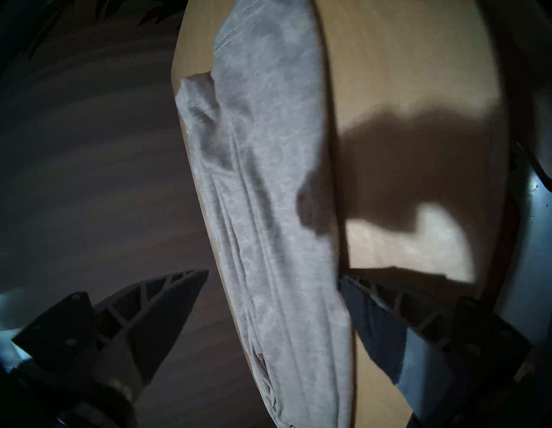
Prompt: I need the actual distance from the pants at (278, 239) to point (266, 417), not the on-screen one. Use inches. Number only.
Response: 105.5

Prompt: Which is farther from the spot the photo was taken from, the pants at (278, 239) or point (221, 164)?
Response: point (221, 164)

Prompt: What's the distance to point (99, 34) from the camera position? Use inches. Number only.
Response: 26.0

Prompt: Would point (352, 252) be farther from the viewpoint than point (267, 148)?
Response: no

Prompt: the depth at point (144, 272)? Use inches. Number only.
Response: 39.8

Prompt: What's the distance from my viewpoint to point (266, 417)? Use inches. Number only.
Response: 71.7

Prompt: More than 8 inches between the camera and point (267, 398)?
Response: yes

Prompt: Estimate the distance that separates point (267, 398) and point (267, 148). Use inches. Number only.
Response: 26.0

